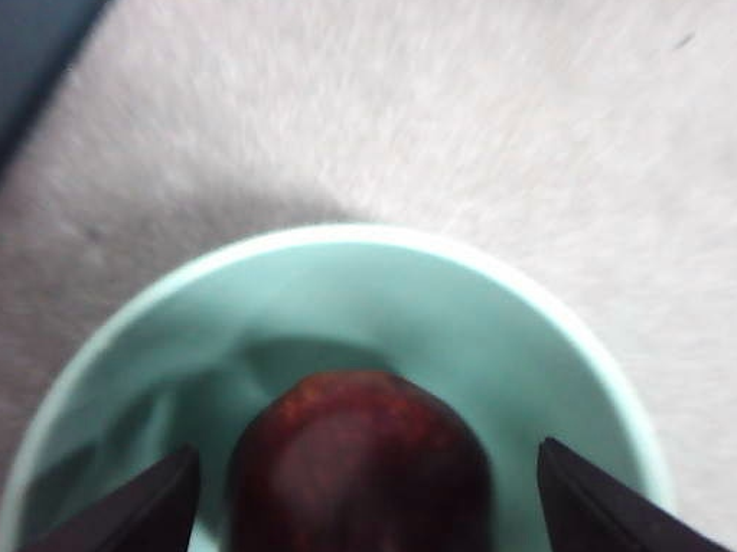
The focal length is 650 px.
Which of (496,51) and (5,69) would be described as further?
(496,51)

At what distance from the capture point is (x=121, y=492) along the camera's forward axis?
10.0 centimetres

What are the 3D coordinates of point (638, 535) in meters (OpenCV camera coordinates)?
(0.035, 0.034, 0.085)

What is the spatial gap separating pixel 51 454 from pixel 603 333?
14.3 centimetres

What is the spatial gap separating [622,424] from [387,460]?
0.163ft

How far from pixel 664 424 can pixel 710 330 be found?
3.1 cm

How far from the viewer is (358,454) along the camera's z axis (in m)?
0.11

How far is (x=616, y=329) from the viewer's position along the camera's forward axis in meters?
0.19

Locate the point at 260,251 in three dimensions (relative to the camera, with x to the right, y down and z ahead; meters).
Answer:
(-0.020, -0.005, 0.123)

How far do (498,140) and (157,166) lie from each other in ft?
0.32

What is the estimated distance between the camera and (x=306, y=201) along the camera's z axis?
18.4cm

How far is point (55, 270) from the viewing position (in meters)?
0.17

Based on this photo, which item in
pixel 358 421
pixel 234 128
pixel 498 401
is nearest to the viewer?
pixel 358 421

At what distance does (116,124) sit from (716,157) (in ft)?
0.57

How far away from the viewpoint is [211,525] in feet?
0.53

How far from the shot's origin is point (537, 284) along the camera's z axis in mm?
187

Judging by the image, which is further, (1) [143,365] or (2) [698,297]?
(2) [698,297]

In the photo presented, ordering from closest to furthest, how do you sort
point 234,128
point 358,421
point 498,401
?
1. point 358,421
2. point 498,401
3. point 234,128

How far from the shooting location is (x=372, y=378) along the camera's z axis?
0.13 metres

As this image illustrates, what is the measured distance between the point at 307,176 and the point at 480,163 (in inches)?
1.97

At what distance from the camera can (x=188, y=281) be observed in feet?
0.40

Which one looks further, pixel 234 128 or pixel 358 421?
pixel 234 128

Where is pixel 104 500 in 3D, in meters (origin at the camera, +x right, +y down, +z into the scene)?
(-0.040, 0.034, 0.098)
